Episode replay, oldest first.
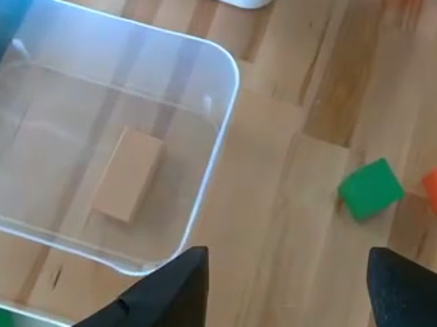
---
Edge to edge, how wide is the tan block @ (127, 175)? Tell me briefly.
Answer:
Looks like 0.033 m.
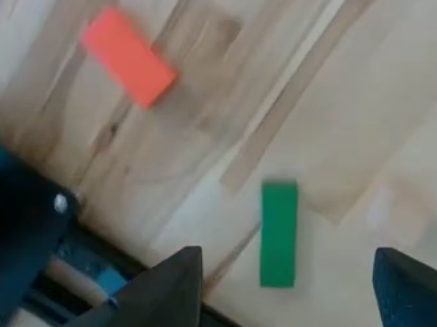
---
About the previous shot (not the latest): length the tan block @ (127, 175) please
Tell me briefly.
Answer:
0.063 m end to end.
